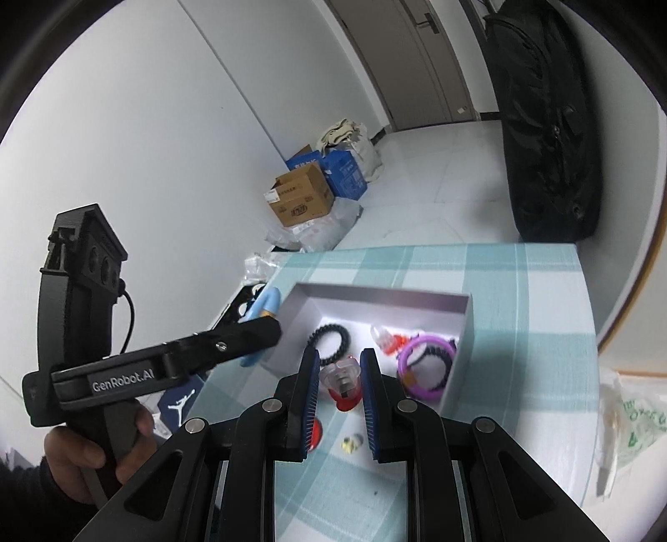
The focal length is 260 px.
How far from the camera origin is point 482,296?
23.1cm

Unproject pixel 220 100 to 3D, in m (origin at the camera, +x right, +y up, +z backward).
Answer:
(-0.586, 0.919, -0.903)

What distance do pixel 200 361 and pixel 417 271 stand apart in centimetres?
25.5

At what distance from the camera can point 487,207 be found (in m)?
0.936

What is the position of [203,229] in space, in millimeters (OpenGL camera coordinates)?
(-603, 262, -992)

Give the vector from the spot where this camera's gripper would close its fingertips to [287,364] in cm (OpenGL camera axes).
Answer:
(-6.0, -4.5, -13.8)

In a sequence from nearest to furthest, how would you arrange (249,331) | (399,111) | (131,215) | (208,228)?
(249,331)
(131,215)
(208,228)
(399,111)

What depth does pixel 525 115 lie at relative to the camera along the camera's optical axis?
0.701 feet

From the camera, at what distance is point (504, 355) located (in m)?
0.182

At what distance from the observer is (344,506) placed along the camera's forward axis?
0.150 meters

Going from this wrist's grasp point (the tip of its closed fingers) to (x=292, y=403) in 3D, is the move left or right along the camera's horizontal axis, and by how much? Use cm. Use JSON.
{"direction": "left", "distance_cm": 1.7}

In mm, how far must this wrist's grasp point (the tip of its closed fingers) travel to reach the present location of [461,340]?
78

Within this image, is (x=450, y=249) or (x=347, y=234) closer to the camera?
(x=450, y=249)

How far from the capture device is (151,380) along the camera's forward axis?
0.258ft

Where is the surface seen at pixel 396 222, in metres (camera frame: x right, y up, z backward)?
(0.253, 0.299, -1.120)

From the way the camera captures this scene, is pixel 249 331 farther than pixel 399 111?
No

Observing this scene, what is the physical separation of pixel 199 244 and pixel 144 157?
470 millimetres

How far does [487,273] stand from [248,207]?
1165mm

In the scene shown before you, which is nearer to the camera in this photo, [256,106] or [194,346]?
[194,346]

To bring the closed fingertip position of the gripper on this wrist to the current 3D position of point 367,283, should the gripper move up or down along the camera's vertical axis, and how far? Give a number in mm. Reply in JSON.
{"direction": "up", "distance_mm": 43}

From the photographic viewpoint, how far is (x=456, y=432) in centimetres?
6.7

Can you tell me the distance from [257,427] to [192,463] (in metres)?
0.023

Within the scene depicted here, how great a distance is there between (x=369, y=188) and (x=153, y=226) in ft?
3.903

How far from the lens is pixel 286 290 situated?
38.1 centimetres

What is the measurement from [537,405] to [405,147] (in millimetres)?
2033

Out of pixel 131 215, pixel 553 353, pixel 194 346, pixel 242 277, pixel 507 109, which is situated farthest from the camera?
pixel 242 277

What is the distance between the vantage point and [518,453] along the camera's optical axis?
49 mm
